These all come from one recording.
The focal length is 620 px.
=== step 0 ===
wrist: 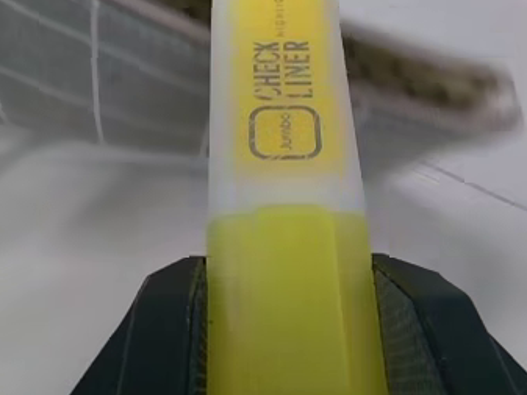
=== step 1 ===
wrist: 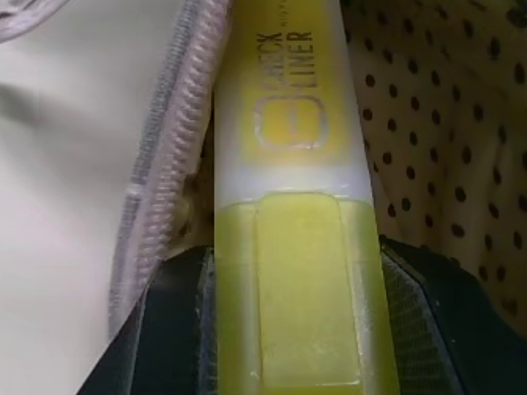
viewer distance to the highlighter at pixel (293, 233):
90 millimeters.
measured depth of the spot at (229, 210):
95 millimeters.
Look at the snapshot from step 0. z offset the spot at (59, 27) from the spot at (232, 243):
89 millimeters.
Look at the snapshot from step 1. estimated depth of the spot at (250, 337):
82 millimeters.
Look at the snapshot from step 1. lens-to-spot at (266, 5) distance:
117 millimeters.
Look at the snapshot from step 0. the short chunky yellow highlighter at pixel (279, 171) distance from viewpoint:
103 millimeters.
